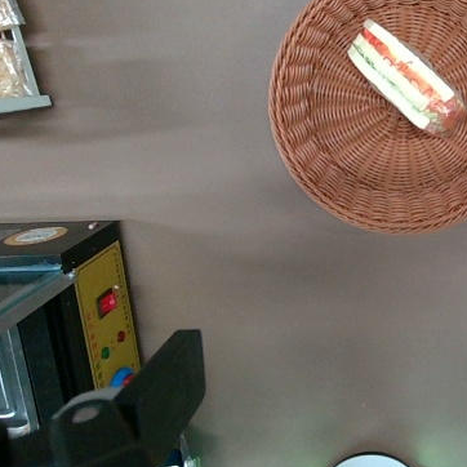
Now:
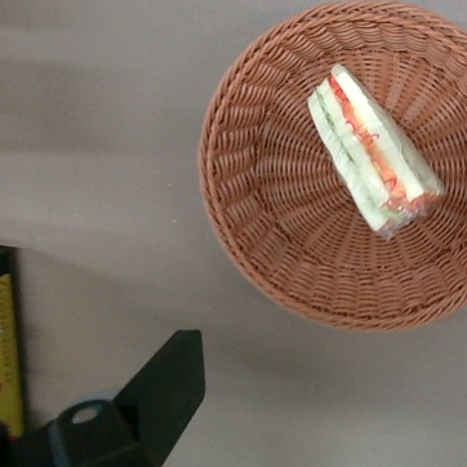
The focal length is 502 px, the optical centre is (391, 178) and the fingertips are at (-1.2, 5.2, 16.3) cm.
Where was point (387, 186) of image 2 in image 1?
[426, 95]
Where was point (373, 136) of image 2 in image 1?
[407, 63]
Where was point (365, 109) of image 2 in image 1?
[397, 45]
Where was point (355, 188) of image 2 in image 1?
[400, 103]
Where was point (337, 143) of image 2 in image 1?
[379, 76]
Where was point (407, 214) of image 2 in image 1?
[441, 125]
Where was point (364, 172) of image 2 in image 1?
[405, 89]
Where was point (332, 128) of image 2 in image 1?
[372, 67]
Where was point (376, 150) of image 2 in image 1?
[411, 72]
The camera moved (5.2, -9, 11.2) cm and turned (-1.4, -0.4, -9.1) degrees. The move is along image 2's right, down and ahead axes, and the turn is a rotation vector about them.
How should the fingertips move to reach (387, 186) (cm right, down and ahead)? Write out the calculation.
Same point in image 1: (426, 95)
Lens distortion: small
Corrected for the turn = (426, 95) rotated by (1.4, 0.4, 9.1) degrees = (443, 89)
Shift in y = 89 - 186 = -97 px
Pixels from centre = 89 - 178 = -89 px
Depth = (focal length × move down - pixels from centre × move ahead) / shift = (502 × (-9) - (-89) × 11.2) / (-97) = (-4518 - (-996.8)) / (-97) = -3521.2 / (-97) = 36.3 cm
Right of the camera = (x - centre x) × depth / focal length = (387 - 391) × 36.3 / 502 = -0.3 cm
Down from the camera = (y - centre y) × depth / focal length = (186 - 178) × 36.3 / 502 = 0.6 cm
From the fingertips = (right, down, depth) - fingertips = (-0.3, 0.6, 36.3) - (-1.2, 5.2, 16.3) = (0.9, -4.6, 20.0) cm
Between the fingers? no
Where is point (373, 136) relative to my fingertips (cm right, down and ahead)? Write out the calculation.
Same point in image 1: (407, 63)
Lens distortion: small
Corrected for the turn = (407, 63) rotated by (1.4, 0.4, 9.1) degrees = (430, 54)
Shift in y = 54 - 136 = -82 px
Pixels from centre = 54 - 178 = -124 px
Depth = (focal length × move down - pixels from centre × move ahead) / shift = (502 × (-9) - (-124) × 11.2) / (-82) = (-4518 - (-1388.8)) / (-82) = -3129.2 / (-82) = 38.2 cm
Right of the camera = (x - centre x) × depth / focal length = (373 - 391) × 38.2 / 502 = -1.4 cm
Down from the camera = (y - centre y) × depth / focal length = (136 - 178) × 38.2 / 502 = -3.2 cm
From the fingertips = (right, down, depth) - fingertips = (-1.4, -3.2, 38.2) - (-1.2, 5.2, 16.3) = (-0.2, -8.4, 21.9) cm
Between the fingers? no
